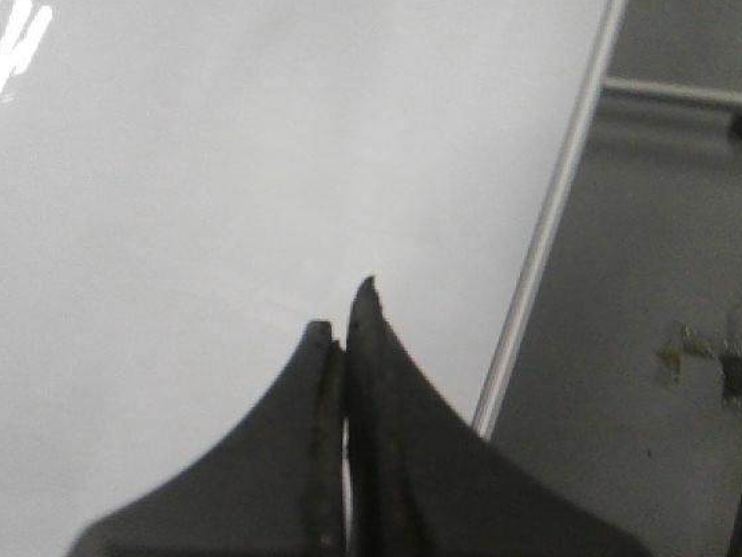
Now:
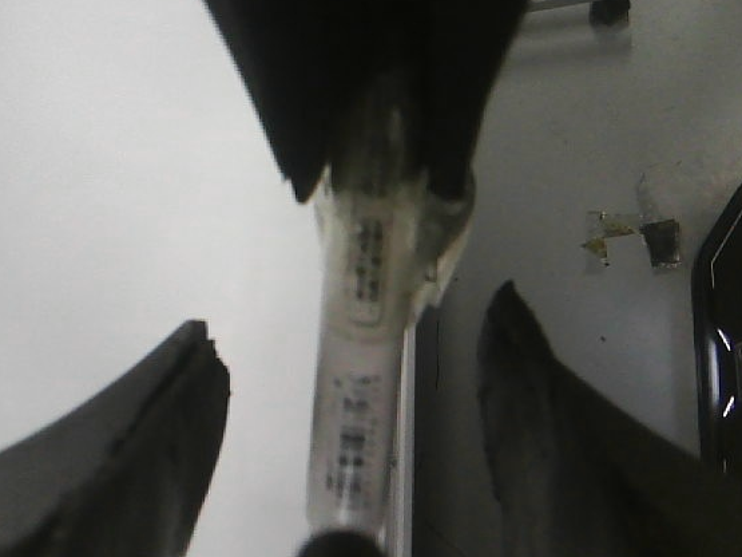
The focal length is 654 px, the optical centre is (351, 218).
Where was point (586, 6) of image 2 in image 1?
[725, 116]
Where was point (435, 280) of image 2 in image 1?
moved
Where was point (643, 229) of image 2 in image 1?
[724, 358]
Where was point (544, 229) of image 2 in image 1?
[620, 325]
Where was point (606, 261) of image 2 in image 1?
[676, 377]
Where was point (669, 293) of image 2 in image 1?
[731, 430]
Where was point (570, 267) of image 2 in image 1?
[636, 370]
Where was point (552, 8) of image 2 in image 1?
[692, 114]
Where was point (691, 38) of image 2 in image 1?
out of view
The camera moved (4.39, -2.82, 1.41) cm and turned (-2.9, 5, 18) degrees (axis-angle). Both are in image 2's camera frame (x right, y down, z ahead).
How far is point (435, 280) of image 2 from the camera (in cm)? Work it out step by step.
Same point in image 1: it moved, so can't triangulate
Depth ≈ 11.2 cm
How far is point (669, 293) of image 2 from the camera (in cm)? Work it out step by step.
Same point in image 1: (731, 430)
Lens distortion: small
Corrected for the turn = (731, 430) rotated by (2.9, -5, -18) degrees = (694, 274)
Disparity in x = 694 − 669 = 25 px
Pixels from centre = 694 − 351 = 343 px
Depth = (focal length × move right − pixels from centre × move ahead) / disparity = (654 × 4.39 − 343 × 1.41) / 25 = (2871.06 − 483.63) / 25 = 2387.43 / 25 = 95.5 cm
